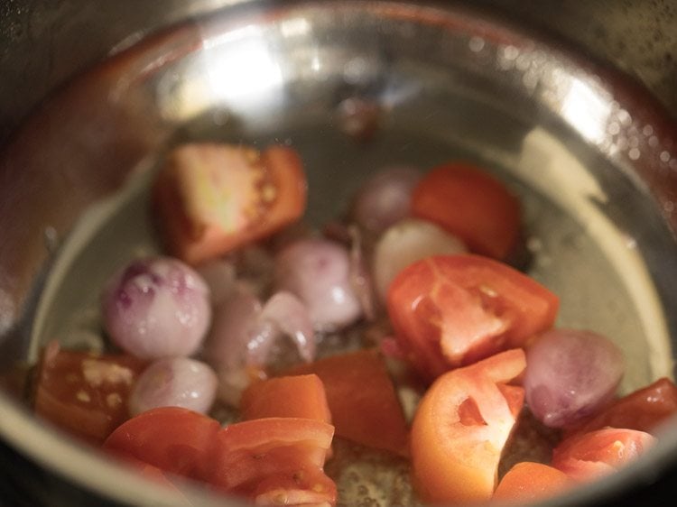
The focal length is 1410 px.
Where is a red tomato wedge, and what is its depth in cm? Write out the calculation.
Position in the image: (465, 310)
Endpoints: (391, 318), (557, 301)
Size in pixels = sqrt((557 - 391)**2 + (318 - 301)**2) = 167 px
True size ~ 4.5 cm
Distance = focal length * true size / size in pixels = 1410 * 4.5 / 167 = 38.0 cm
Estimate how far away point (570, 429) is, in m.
0.38
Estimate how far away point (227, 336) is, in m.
0.39
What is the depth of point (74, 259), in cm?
42.5
